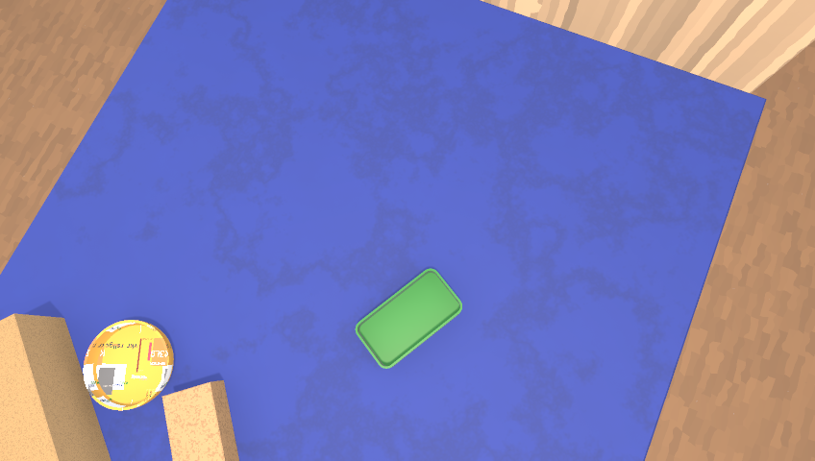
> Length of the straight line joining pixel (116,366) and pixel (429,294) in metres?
0.287
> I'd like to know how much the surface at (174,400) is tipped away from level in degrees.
0
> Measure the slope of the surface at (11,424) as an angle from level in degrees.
0
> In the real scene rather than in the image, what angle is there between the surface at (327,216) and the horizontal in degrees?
0
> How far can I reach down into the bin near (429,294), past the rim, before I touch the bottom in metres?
0.013
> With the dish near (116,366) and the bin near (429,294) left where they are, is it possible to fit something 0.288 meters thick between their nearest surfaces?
No.
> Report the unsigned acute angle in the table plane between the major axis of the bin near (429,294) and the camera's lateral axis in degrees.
38
